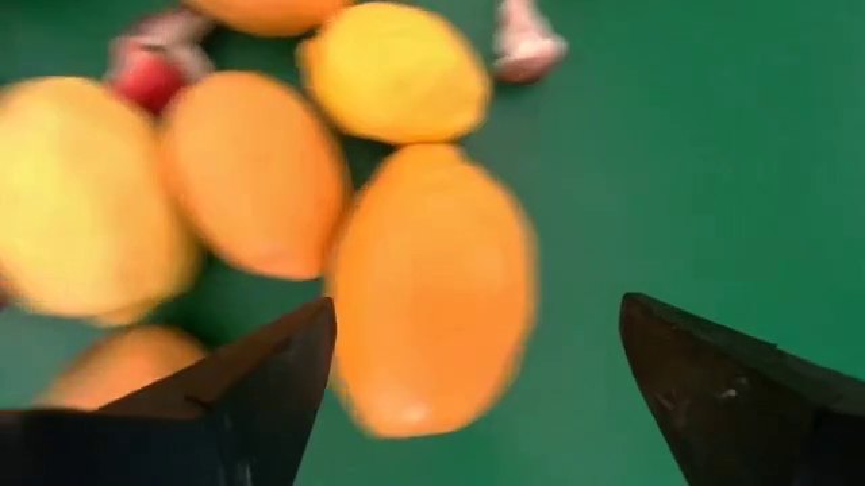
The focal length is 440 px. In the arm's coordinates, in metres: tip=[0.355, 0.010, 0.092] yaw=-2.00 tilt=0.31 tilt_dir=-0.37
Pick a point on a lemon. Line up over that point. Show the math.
Lemon: at (393, 70)
Where the gripper would land: (464, 291)
Error right in the image ≈ -0.026 m
Error up in the image ≈ 0.081 m
Image right, in the arm's axes = (cos(yaw), sin(yaw)) = (cos(-2.00), sin(-2.00)) = (-0.416, -0.909)
Image up, in the arm's axes = (-sin(yaw), cos(yaw)) = (0.909, -0.416)
Move = error right × image right + error up × image up = -0.026 × (-0.416, -0.909) + 0.081 × (0.909, -0.416) = (0.084, -0.010) m
New position = tip + move = (0.355, 0.010) + (0.084, -0.010) = (0.439, 0.000) m
Length of the move = √(0.084² + (-0.010)²) = 0.085 m
Lined up before the move (within 0.02 m)? 0.085 ≥ 0.02, so no
